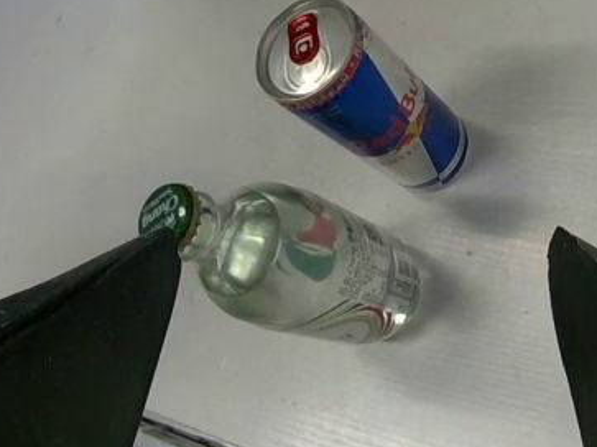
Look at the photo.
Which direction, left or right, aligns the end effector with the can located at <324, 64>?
Left.
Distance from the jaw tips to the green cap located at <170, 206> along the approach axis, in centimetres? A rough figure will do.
6 centimetres.
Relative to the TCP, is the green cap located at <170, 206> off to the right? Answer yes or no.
No.
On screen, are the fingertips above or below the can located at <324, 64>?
Below.
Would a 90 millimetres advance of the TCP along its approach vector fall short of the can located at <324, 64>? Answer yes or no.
Yes.
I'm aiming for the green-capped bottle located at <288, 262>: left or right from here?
Left.
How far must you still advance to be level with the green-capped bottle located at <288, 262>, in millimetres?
57 millimetres.
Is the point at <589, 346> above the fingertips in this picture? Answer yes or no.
No.
